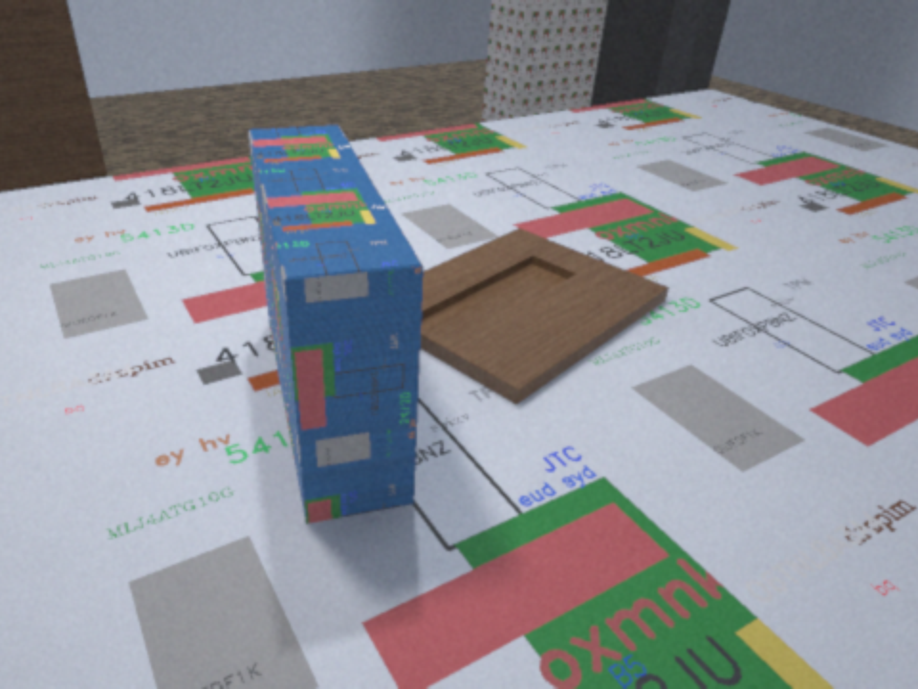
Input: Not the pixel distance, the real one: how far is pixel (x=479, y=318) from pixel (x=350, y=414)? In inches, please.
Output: Approx. 7 inches
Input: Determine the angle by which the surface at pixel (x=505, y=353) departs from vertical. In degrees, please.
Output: Approx. 90°
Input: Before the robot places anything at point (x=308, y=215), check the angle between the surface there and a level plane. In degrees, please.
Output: Approx. 0°
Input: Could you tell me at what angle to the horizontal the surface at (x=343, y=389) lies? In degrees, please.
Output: Approx. 90°
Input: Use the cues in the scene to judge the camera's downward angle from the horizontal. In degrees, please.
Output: Approx. 34°
